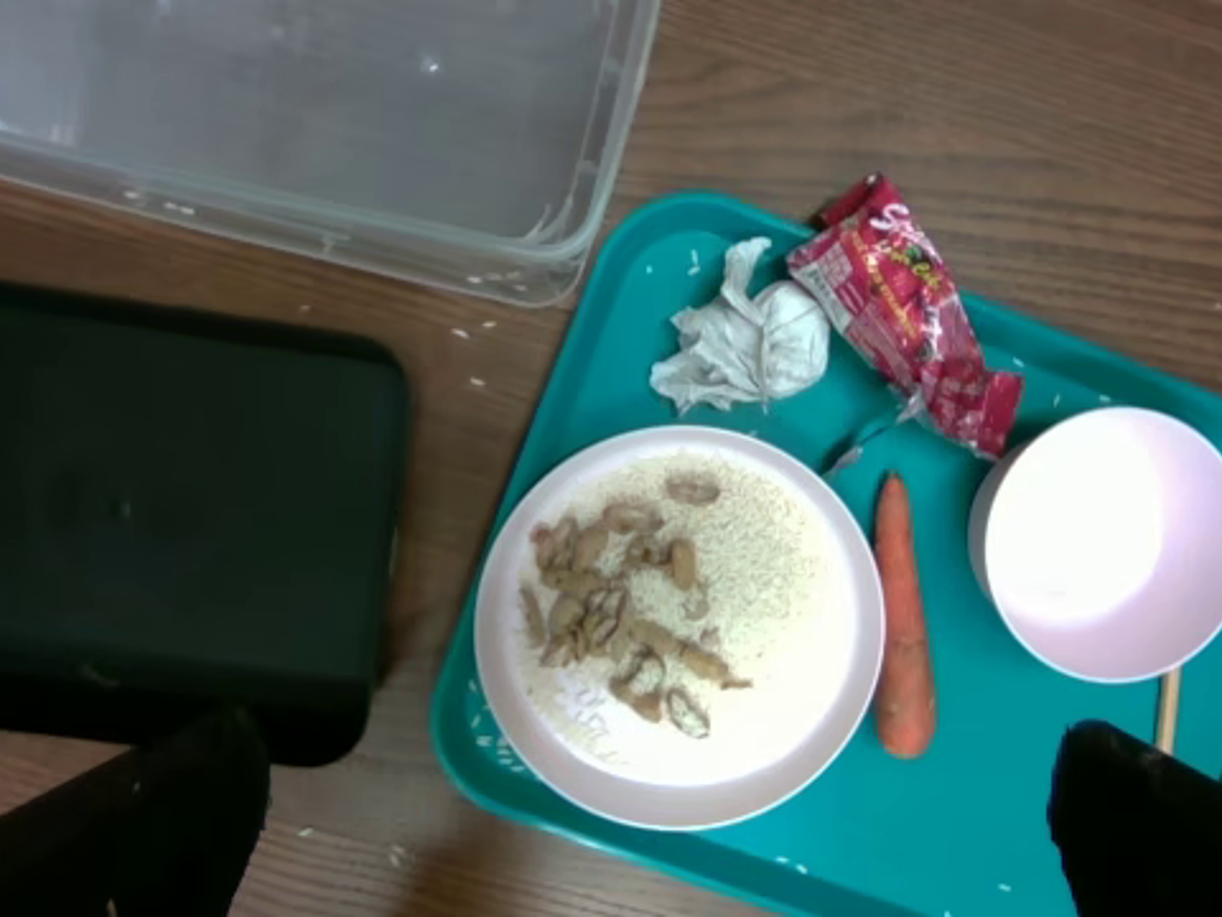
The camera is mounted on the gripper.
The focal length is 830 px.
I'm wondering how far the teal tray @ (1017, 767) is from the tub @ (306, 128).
45.6 centimeters
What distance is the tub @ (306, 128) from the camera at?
37.5 centimeters
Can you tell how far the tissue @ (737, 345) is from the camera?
36.0 centimeters
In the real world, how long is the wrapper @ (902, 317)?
13.4 centimeters
